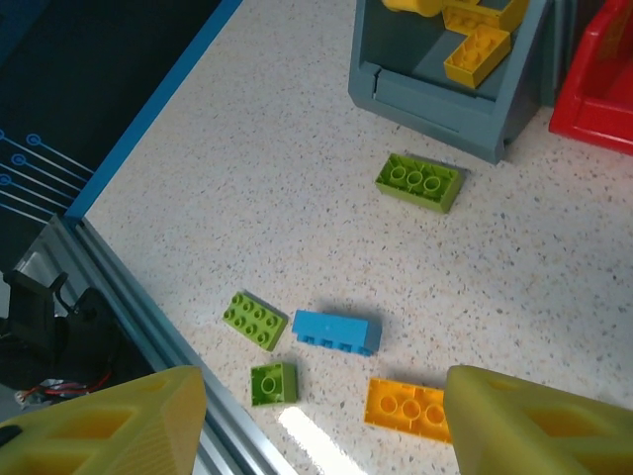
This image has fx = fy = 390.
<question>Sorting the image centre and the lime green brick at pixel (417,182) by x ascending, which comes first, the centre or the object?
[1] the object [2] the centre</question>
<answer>[2] the centre</answer>
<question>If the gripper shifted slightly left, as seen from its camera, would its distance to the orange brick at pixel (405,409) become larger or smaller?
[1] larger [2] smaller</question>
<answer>[1] larger</answer>
